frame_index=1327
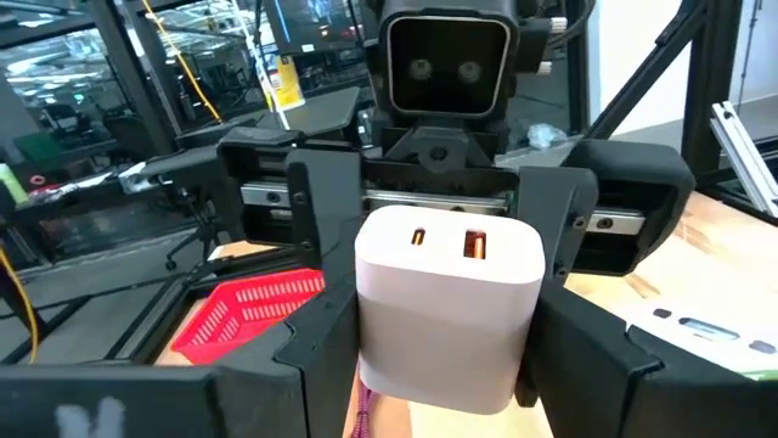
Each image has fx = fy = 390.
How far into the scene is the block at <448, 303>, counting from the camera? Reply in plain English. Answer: The camera is separated from the block at <448, 303> by 0.086 m.
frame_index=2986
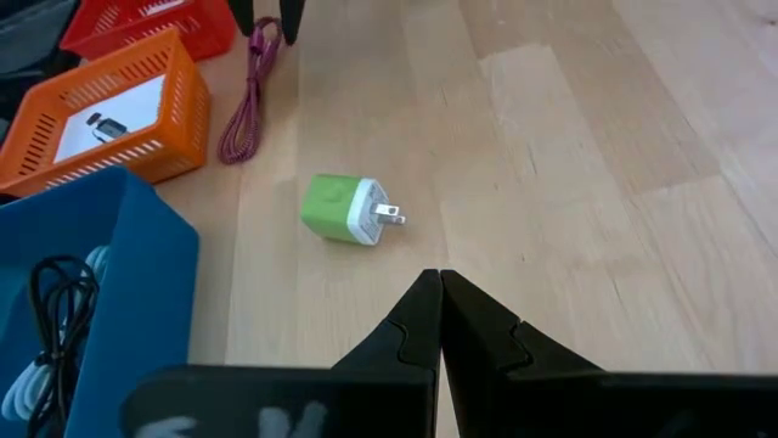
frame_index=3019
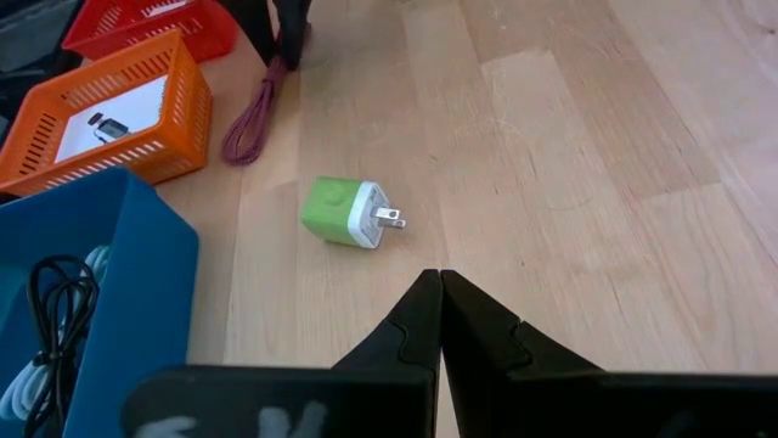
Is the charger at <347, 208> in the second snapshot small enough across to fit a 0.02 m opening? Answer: Nope.
